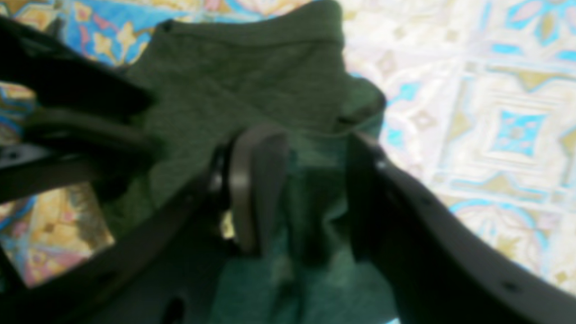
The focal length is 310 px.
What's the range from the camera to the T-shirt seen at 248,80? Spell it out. One hundred eighty millimetres
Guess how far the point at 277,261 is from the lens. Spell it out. One hundred seventy-four millimetres
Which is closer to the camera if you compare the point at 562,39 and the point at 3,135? The point at 562,39
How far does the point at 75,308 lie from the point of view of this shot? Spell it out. Forty-nine millimetres
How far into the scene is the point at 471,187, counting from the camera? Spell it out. One hundred ninety-six millimetres
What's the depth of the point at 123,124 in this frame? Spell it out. One hundred ninety millimetres
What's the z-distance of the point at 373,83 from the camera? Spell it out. Two hundred millimetres
